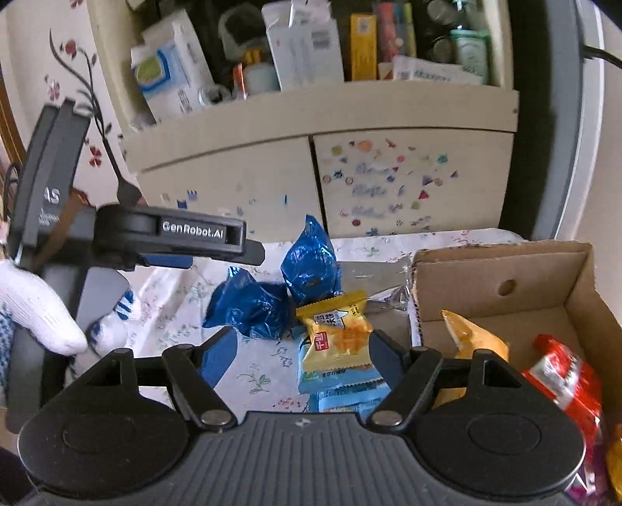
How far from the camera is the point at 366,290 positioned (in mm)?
271

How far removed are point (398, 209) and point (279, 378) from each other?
25.9 centimetres

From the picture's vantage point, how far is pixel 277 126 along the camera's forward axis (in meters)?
0.31

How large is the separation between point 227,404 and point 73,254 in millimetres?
181

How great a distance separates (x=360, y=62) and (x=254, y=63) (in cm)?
13.2

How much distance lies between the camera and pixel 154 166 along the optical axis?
1.162 feet

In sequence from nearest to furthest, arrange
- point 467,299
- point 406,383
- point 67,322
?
point 406,383 → point 67,322 → point 467,299

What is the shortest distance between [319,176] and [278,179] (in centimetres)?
5.3

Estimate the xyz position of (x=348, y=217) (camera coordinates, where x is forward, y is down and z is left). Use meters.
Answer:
(0.382, -0.065, -0.062)

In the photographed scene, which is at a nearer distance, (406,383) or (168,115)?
(406,383)

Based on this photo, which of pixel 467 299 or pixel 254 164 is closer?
pixel 467 299

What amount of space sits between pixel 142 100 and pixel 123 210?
0.33 meters

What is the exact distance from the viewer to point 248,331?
27.4 cm

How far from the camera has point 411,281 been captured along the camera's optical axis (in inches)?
8.11

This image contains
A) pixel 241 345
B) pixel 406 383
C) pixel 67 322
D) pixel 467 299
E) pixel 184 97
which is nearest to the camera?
pixel 406 383

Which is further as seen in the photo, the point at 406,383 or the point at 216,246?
the point at 216,246

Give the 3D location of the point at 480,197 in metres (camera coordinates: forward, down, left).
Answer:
(0.334, -0.094, -0.244)

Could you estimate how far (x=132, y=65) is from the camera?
27.5 cm

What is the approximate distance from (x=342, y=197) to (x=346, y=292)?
0.469 ft

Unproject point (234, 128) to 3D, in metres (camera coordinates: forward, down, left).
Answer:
(0.314, -0.165, 0.082)

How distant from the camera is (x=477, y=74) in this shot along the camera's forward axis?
0.841ft

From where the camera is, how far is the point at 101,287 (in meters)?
0.14

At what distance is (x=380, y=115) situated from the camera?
28.8cm
